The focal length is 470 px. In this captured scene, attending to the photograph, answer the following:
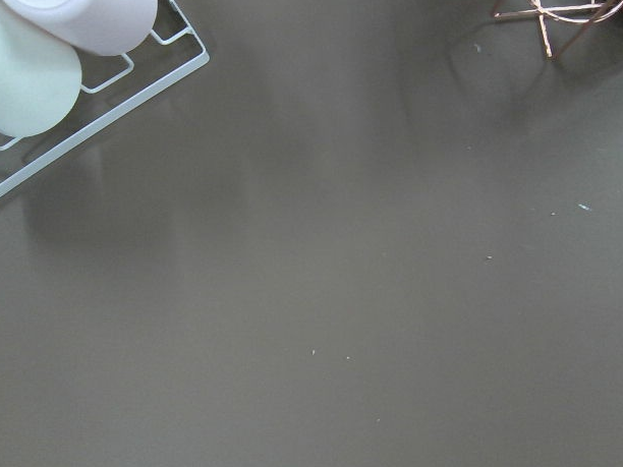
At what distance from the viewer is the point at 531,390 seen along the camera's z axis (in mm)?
361

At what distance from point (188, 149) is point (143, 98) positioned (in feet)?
0.19

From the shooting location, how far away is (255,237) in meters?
0.38

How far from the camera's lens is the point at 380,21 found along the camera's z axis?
15.83 inches

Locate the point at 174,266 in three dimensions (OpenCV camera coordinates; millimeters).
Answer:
(-110, 26, 382)

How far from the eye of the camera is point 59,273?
38.4 centimetres

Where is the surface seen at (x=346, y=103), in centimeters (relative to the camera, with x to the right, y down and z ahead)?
(2.9, -10.8, 39.4)

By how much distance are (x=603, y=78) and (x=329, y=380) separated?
0.33m

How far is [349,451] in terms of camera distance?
14.20 inches

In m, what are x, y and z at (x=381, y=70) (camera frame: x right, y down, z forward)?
(0.058, -0.136, 0.397)

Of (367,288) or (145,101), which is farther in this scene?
(145,101)

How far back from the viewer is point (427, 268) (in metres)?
0.38

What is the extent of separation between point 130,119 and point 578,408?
1.393 ft

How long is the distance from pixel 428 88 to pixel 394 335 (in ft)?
0.67

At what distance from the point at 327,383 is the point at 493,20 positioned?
330mm

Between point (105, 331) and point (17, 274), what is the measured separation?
8.7 cm

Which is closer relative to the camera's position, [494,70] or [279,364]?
[279,364]

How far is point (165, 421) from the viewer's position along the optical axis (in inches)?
14.47

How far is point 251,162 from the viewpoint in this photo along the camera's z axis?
0.39 m

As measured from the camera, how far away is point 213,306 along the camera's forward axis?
0.38m
